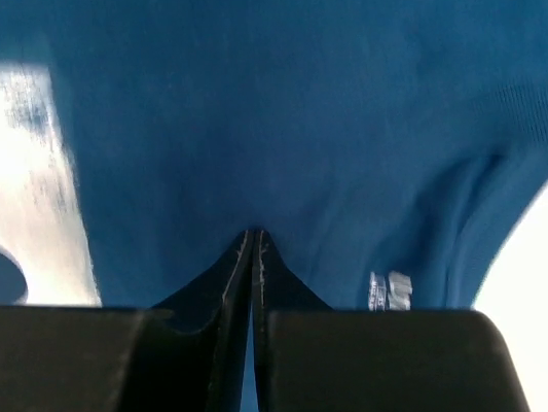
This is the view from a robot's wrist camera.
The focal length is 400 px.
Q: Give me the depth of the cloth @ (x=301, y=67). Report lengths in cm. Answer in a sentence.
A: The cloth @ (x=301, y=67) has a depth from the camera of 12.9 cm.
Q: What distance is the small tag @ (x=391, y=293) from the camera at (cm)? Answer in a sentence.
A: Seen from the camera, the small tag @ (x=391, y=293) lies at a depth of 15.7 cm.
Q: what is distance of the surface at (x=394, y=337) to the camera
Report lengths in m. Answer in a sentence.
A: The surface at (x=394, y=337) sits 0.034 m from the camera.
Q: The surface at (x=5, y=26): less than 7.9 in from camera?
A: Yep.
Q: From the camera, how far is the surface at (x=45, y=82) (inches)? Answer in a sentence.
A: The depth of the surface at (x=45, y=82) is 4.8 in.
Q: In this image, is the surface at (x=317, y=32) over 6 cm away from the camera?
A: Yep.
